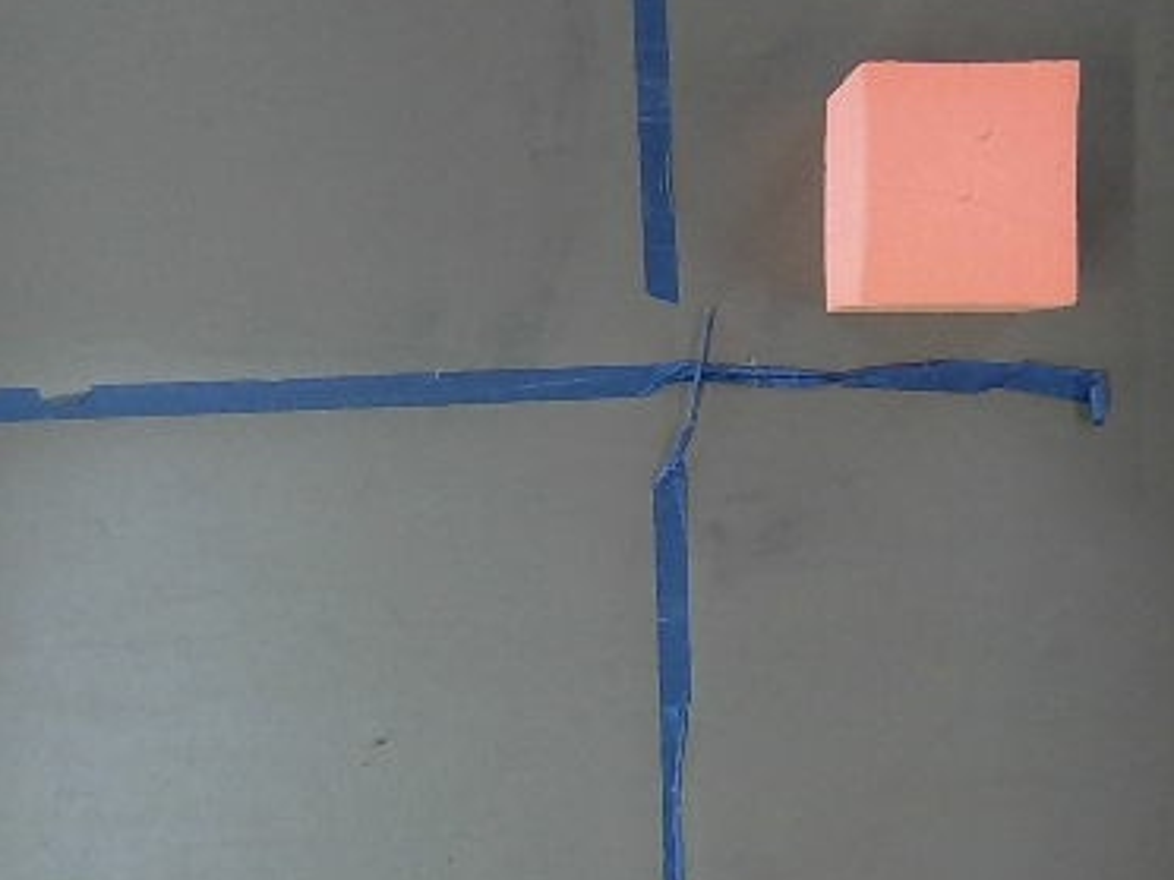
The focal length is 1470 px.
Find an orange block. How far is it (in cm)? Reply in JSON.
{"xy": [948, 156], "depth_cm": 38.2}
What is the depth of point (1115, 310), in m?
0.448
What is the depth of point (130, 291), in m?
0.442
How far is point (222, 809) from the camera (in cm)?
46.6
